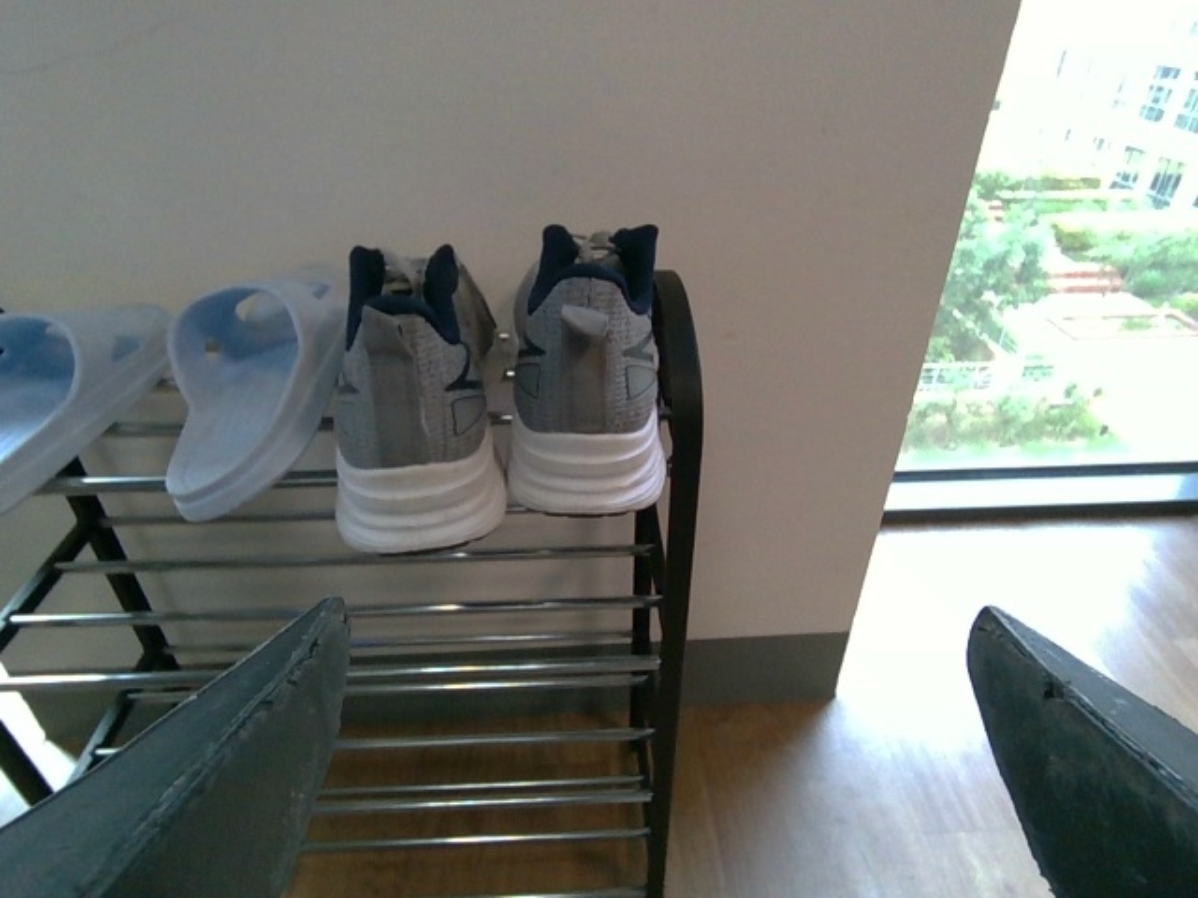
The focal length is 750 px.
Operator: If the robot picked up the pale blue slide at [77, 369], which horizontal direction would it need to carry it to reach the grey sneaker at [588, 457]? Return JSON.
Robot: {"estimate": "right"}
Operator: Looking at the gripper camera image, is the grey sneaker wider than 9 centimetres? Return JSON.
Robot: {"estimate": false}
